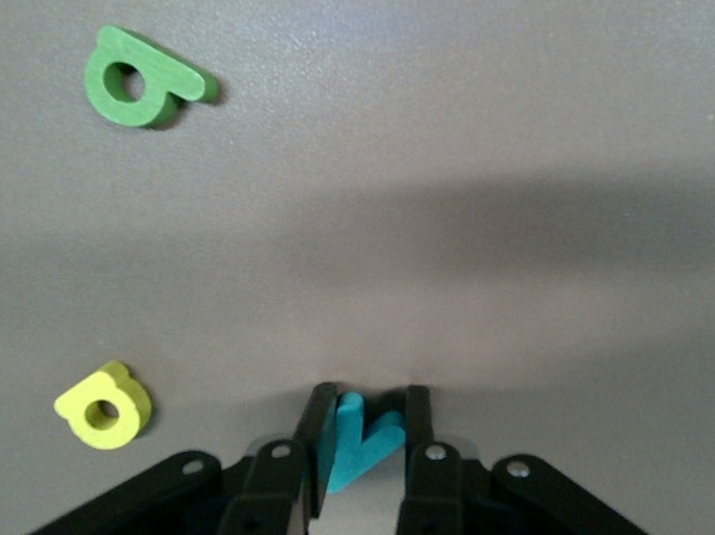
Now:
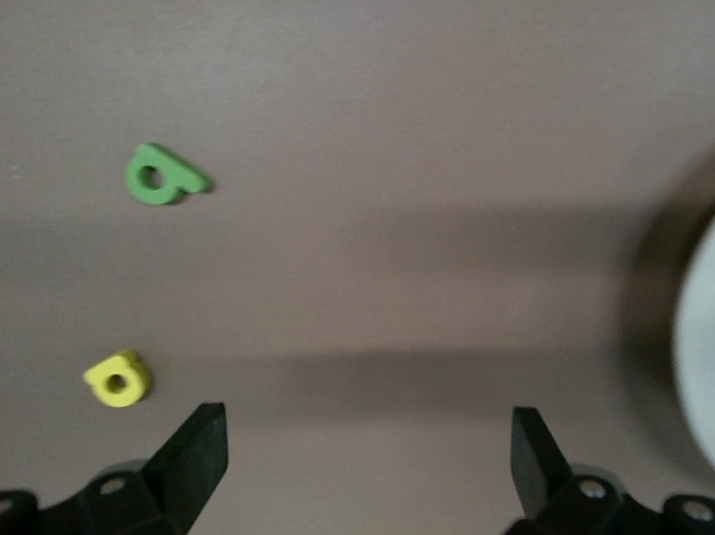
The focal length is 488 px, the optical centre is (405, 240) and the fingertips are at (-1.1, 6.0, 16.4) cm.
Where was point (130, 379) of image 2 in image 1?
[121, 406]
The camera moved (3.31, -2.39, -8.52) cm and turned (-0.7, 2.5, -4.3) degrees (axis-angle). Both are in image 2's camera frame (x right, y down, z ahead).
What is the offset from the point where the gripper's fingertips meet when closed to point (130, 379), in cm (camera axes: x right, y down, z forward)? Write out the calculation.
Match in image 1: (121, 406)
Lens distortion: small
With the camera's turn undone = (121, 406) rotated by (0.7, -2.5, 4.3) degrees = (81, 381)
Parallax in x = 81 − 130 = -49 px
Pixels from centre = 81 − 405 = -324 px
Depth = (focal length × move right − pixels from centre × move ahead) / parallax = (488 × 3.31 − (-324) × (-8.52)) / (-49) = (1615.28 − 2760.48) / (-49) = -1145.2 / (-49) = 23.4 cm
Right of the camera ≈ -13.4 cm
Down from the camera ≈ 6.7 cm
From the fingertips = (right, down, depth) − fingertips = (-13.4, 6.7, 23.4) − (-1.1, 6.0, 16.4) = (-12.3, 0.7, 7.0) cm
Would closing now pinch that exact spot? no
